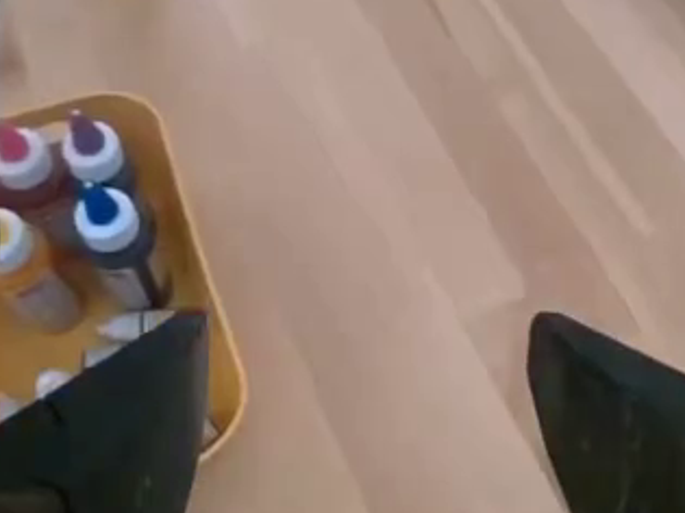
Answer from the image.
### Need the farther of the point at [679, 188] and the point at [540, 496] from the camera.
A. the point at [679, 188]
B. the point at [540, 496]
A

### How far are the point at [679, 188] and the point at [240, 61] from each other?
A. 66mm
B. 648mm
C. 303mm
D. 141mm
C

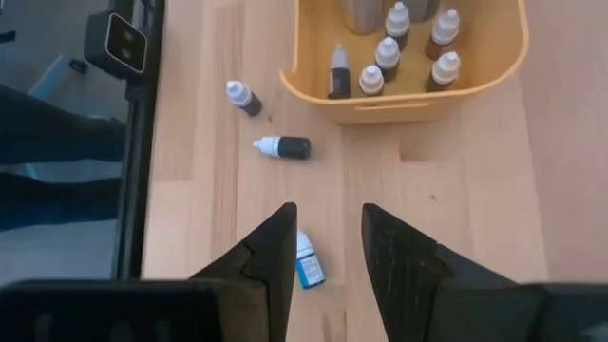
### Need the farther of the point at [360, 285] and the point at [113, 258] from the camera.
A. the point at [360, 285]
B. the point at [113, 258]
B

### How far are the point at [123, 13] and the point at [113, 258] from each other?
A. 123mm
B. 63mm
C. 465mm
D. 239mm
D

